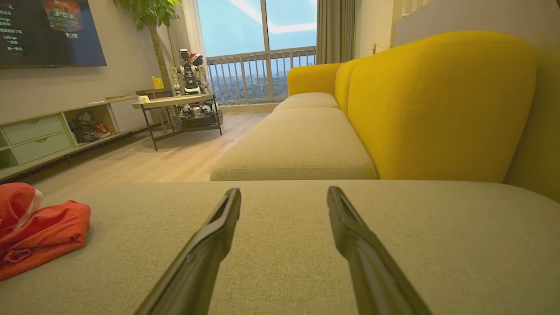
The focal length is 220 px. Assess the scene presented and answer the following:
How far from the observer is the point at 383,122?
625 millimetres

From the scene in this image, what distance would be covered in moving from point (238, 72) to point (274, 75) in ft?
1.861

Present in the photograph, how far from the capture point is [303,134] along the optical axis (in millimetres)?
913

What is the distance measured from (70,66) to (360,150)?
2458mm

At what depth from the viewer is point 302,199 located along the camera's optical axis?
1.343 ft

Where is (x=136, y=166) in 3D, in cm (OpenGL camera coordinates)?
(-112.7, -8.4, -167.1)

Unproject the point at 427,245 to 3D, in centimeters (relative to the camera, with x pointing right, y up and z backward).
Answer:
(19.2, -11.7, -28.1)

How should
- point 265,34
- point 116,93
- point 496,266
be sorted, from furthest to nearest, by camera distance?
point 265,34 > point 116,93 > point 496,266

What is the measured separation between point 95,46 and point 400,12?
8.497ft

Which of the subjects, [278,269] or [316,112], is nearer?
[278,269]

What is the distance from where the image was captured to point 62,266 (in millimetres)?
297

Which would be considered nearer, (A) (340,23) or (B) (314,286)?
(B) (314,286)

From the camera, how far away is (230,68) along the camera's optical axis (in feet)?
10.815

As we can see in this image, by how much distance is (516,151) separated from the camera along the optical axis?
0.460m

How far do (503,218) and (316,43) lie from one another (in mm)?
2964

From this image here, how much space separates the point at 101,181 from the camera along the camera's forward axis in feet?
4.814

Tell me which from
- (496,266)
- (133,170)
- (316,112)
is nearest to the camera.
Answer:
(496,266)

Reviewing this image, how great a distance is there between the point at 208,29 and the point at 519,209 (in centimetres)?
365.7

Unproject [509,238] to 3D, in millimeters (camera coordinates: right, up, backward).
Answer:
(306, -111, -277)

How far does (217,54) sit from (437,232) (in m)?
3.553

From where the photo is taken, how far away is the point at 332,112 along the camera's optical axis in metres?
1.286

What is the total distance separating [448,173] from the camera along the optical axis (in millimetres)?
507
